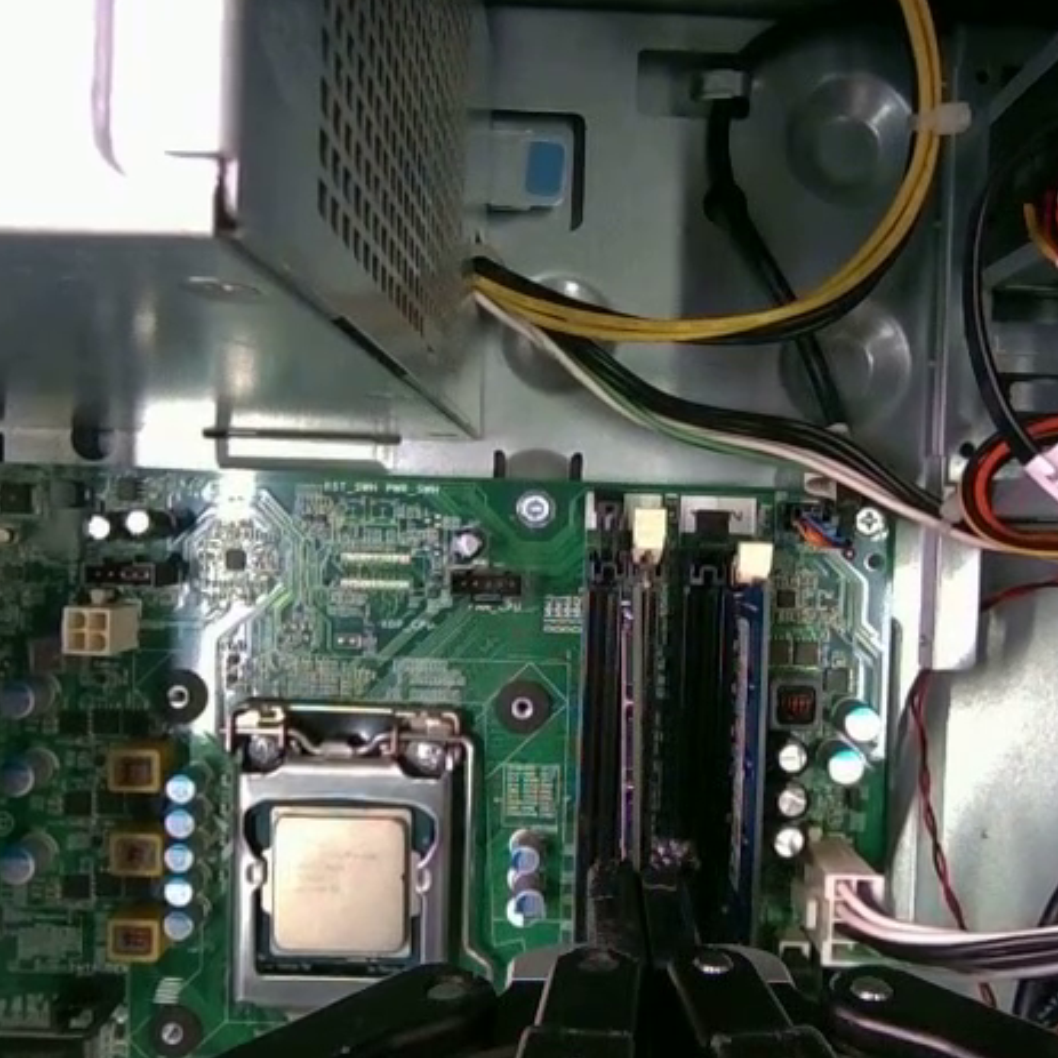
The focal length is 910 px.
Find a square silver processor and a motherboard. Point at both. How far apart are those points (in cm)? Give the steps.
Square silver processor: pixel (339, 892), depth ≈ 19.3 cm
Motherboard: pixel (227, 748), depth ≈ 19.4 cm
Gap across the image ≈ 3.9 cm
Depth gap = 19.4 − 19.3 = 0.1 cm
Total distance = √(gap across the image² + depth gap²) = √(3.9² + 0.1²) = 3.9 cm
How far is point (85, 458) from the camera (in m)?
0.201
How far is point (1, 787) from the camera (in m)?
0.195
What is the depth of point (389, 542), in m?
0.197
